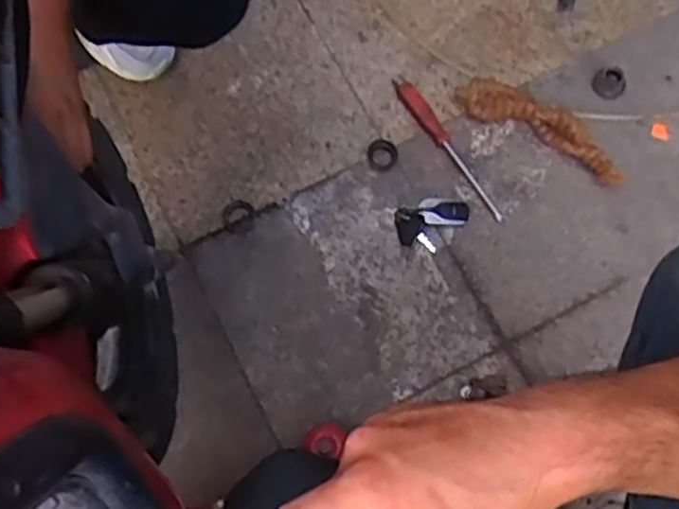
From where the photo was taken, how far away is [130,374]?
740 mm

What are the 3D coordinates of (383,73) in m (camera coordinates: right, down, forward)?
(0.059, -0.243, 0.987)

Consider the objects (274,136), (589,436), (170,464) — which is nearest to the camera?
(589,436)

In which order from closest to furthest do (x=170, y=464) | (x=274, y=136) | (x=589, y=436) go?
1. (x=589, y=436)
2. (x=170, y=464)
3. (x=274, y=136)

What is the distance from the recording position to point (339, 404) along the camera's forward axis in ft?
2.862

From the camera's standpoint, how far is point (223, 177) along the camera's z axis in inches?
37.52

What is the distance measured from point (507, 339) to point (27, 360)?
664mm

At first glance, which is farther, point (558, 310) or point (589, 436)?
point (558, 310)

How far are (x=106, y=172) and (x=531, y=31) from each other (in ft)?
1.973

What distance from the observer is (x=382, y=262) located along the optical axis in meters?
0.923

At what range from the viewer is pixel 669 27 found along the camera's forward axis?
0.993 meters

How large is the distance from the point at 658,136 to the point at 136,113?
69.3 centimetres

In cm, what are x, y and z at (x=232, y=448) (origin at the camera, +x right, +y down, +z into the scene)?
(-12.6, 22.9, 87.3)

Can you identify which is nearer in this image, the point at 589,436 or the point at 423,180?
the point at 589,436

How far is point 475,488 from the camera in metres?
0.338

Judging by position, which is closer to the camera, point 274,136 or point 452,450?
point 452,450

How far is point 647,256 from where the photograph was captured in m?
0.909

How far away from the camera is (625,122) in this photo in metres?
0.977

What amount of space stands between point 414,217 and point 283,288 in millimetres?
186

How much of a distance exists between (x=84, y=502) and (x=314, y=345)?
558 mm

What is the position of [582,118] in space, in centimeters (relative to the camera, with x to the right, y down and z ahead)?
(32.0, -17.9, 96.0)

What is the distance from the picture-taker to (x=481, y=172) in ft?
3.104

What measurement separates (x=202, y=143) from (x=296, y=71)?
160 mm
